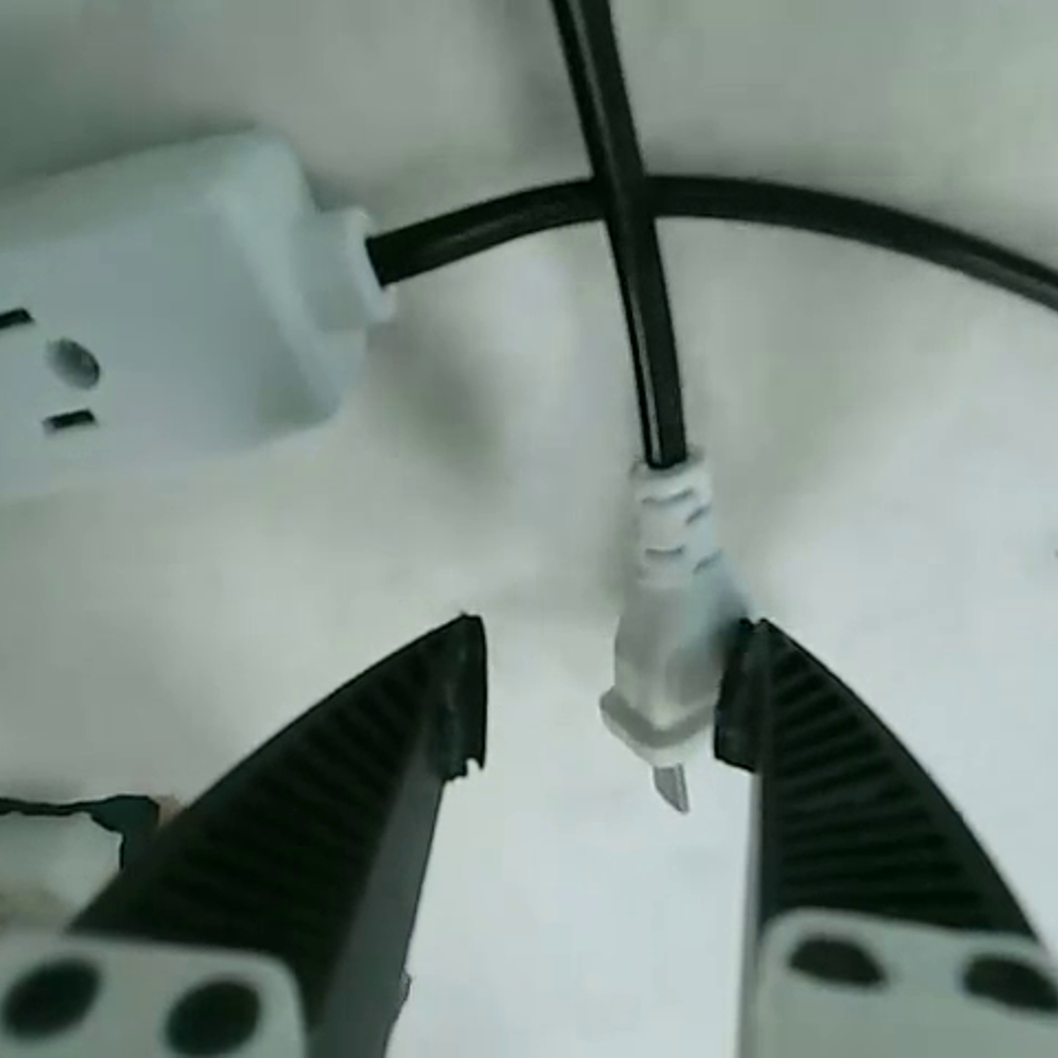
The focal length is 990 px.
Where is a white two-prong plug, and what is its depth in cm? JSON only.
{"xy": [668, 664], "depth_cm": 13.4}
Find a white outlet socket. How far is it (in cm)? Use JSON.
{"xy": [124, 309], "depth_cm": 10.3}
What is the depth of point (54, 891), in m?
0.182
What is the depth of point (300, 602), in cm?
15.3
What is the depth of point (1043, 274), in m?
0.103
